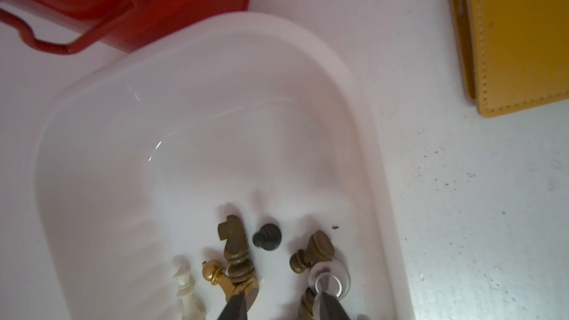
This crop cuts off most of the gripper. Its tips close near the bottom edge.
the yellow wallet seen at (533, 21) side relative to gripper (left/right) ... right
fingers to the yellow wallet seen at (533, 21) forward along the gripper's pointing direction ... 5.1 cm
